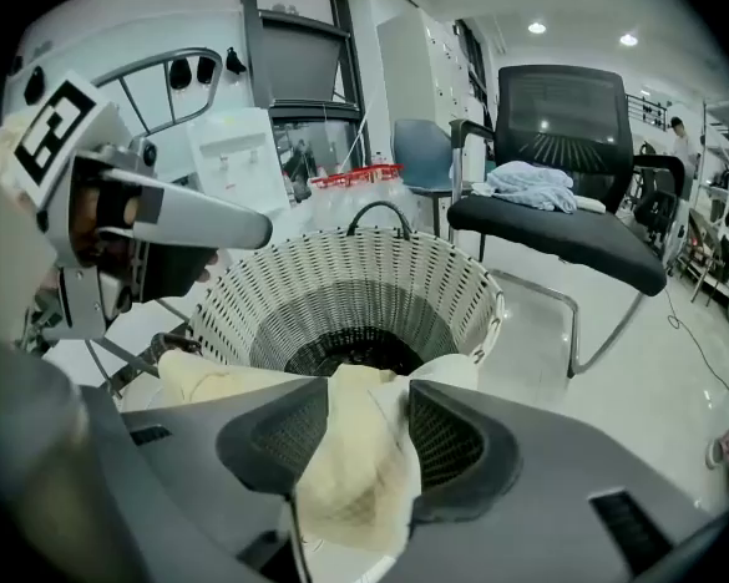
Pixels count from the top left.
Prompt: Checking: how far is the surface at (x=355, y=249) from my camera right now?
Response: Around 420 mm.

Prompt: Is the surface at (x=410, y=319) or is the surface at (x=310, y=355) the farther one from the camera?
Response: I think the surface at (x=310, y=355).

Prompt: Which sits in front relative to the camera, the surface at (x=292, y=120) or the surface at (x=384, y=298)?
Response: The surface at (x=384, y=298) is closer to the camera.

